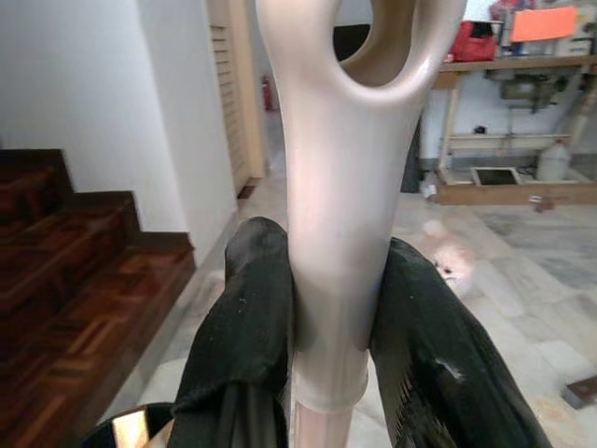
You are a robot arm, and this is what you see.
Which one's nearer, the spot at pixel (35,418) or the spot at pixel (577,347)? The spot at pixel (35,418).
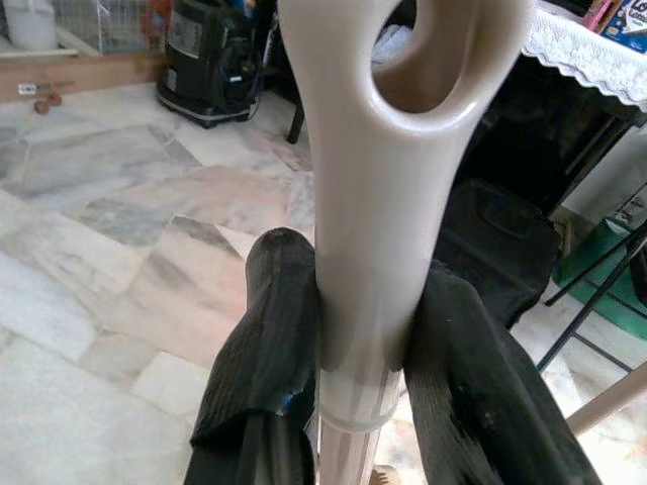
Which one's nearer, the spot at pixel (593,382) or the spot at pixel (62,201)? The spot at pixel (62,201).
